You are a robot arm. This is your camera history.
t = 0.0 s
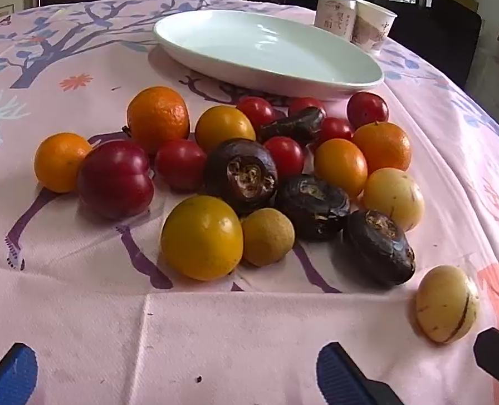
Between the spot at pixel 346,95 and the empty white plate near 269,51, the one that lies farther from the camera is the empty white plate near 269,51.
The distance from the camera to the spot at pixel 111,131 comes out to 23.2 cm.
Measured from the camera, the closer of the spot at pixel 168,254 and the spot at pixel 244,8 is the spot at pixel 168,254.
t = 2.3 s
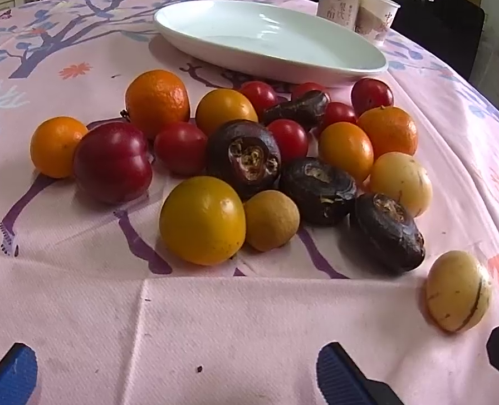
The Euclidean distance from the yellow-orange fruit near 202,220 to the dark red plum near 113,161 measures 5.4 cm.
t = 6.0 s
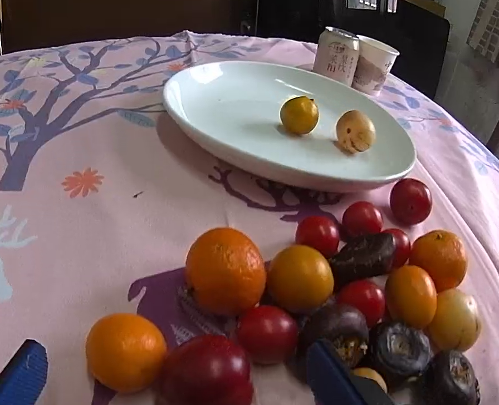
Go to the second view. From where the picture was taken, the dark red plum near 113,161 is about 14.9 cm away.
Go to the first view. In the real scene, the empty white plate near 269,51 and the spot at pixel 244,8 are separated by 24.9 cm, point to point.
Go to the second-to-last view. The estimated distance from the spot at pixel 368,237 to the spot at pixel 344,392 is 8.3 cm.
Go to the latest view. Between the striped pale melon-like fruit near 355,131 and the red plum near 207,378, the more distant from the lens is the striped pale melon-like fruit.
